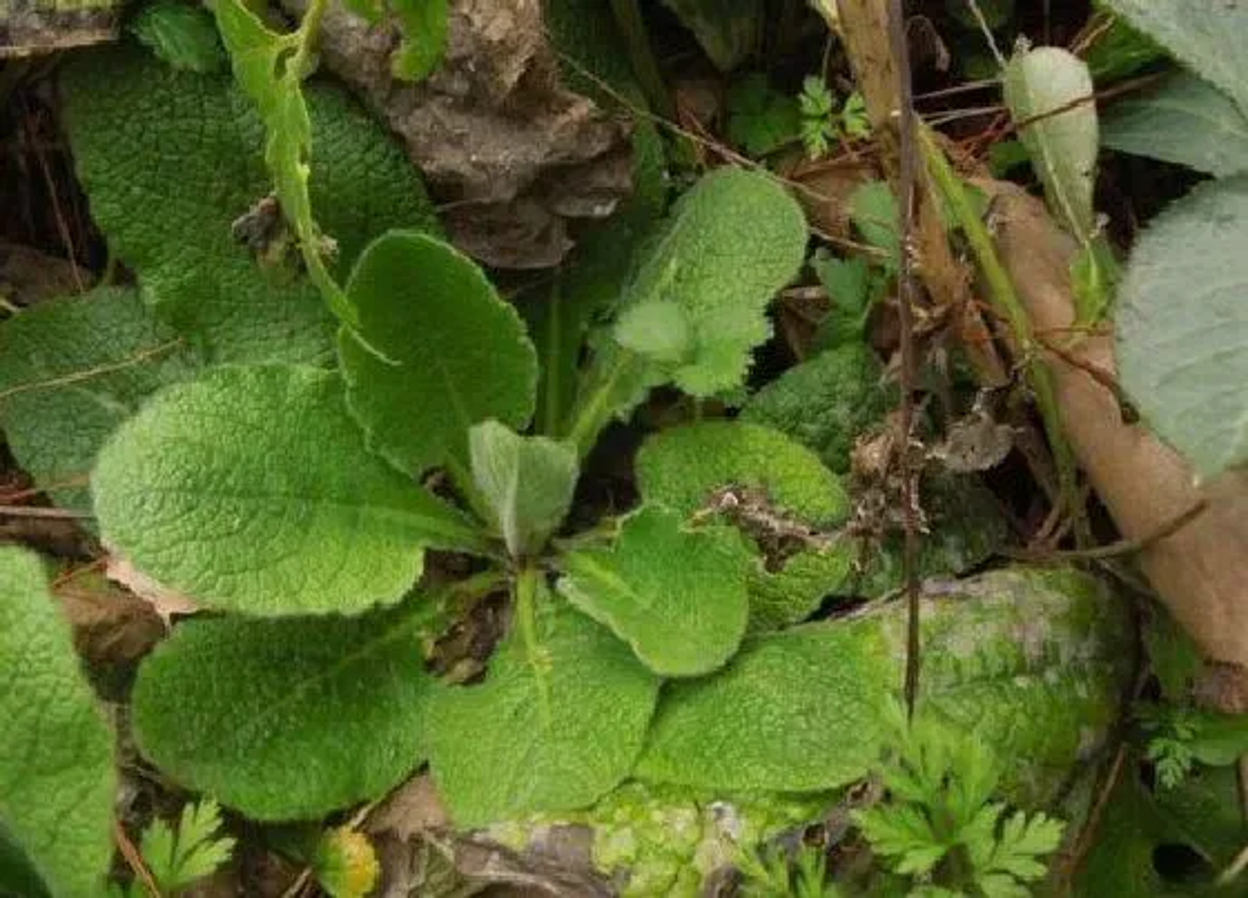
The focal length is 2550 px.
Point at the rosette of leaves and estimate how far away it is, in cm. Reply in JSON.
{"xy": [366, 535], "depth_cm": 68.2}
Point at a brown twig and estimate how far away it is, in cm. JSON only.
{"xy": [1115, 544], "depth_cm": 66.5}
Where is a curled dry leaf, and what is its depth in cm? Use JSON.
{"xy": [108, 618], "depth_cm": 68.0}
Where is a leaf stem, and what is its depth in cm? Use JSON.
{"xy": [1003, 308], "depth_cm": 69.1}
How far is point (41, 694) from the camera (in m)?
0.603
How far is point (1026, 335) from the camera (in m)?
0.680
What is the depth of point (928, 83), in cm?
75.6
